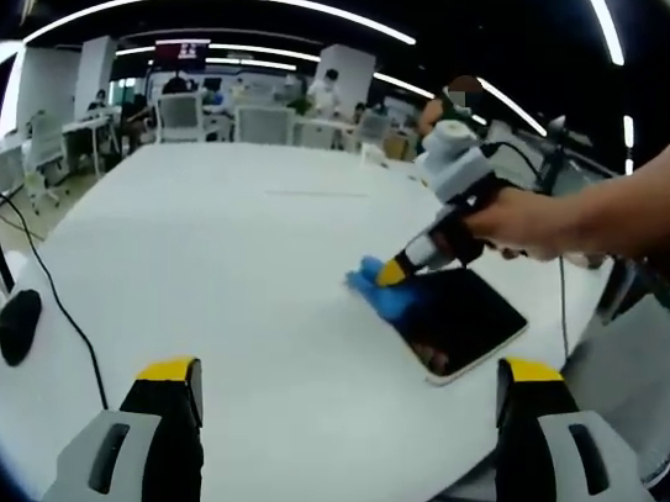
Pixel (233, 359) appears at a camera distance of 20.7 cm.
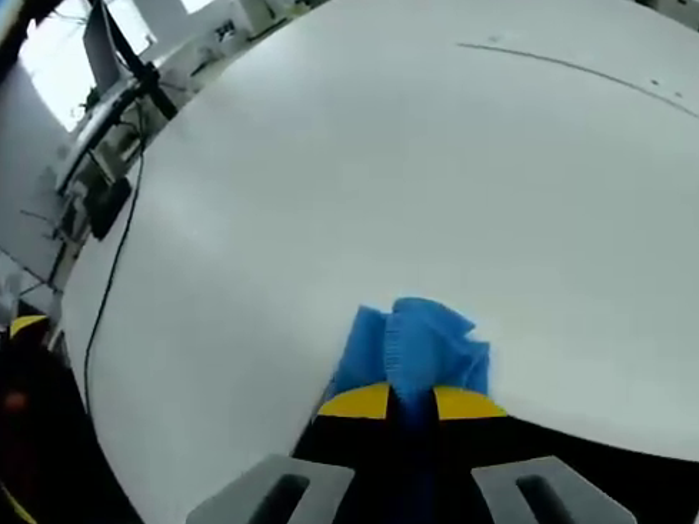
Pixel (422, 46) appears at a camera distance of 28.1 cm.
